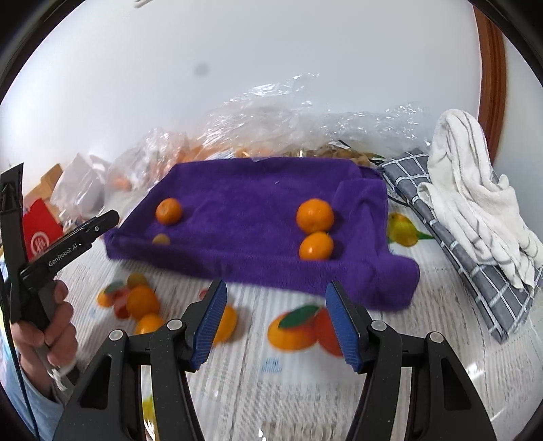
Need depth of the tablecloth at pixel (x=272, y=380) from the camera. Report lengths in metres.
Approximately 0.140 metres

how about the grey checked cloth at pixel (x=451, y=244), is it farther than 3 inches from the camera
Yep

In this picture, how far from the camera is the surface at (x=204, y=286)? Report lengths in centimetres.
Approximately 21.4 centimetres

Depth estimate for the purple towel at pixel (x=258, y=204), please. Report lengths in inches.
Approximately 11.8 inches

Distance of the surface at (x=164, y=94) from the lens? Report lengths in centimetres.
Approximately 36.6 centimetres

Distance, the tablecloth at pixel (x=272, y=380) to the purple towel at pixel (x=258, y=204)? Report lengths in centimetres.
Approximately 22.8 centimetres

